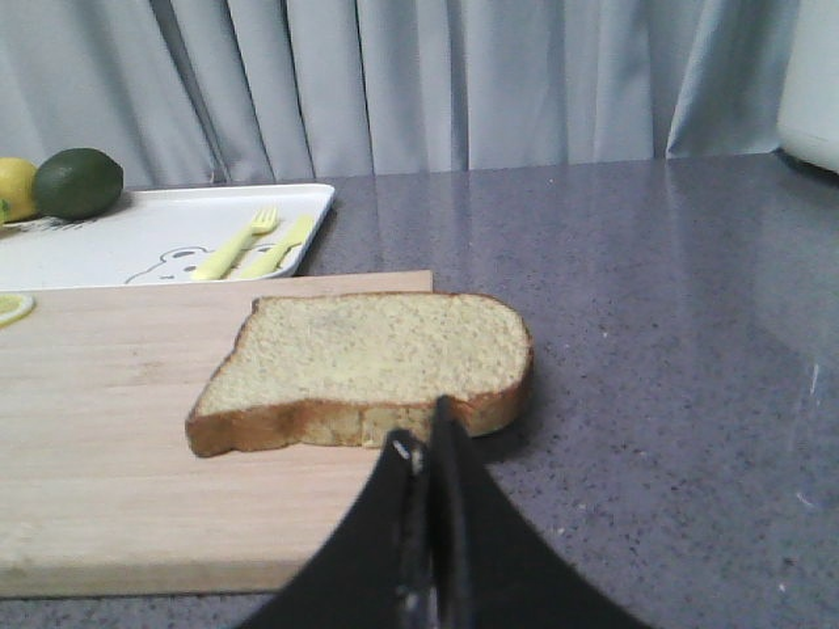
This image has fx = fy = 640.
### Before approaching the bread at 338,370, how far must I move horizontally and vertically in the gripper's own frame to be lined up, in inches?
Move 1.5 in left and 2.2 in down.

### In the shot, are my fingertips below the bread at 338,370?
Yes.

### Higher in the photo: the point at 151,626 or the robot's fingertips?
The robot's fingertips are higher in the photo.

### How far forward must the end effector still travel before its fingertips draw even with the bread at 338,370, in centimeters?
Estimated 15.3 cm.

